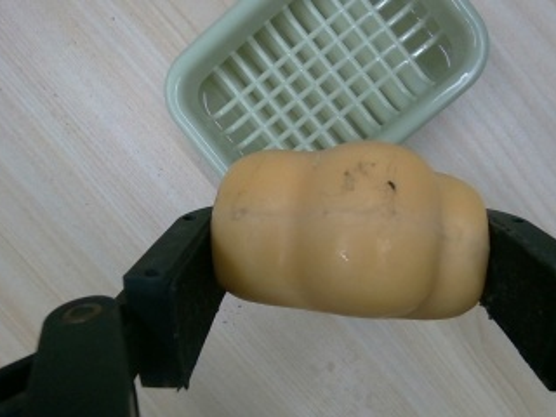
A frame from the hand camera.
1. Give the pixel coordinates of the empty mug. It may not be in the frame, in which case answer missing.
missing
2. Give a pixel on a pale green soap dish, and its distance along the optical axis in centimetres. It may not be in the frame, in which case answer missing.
x=329, y=70, 17 centimeters
